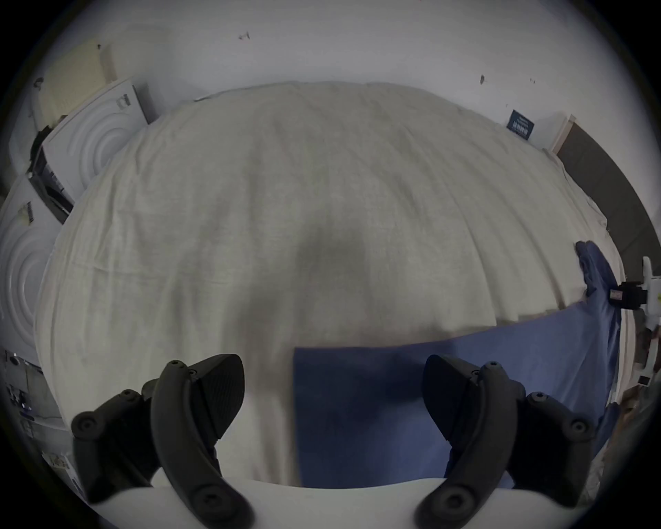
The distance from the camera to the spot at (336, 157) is 199 mm.
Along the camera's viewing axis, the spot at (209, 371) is 60 mm out.
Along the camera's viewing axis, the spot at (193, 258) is 138 mm out.
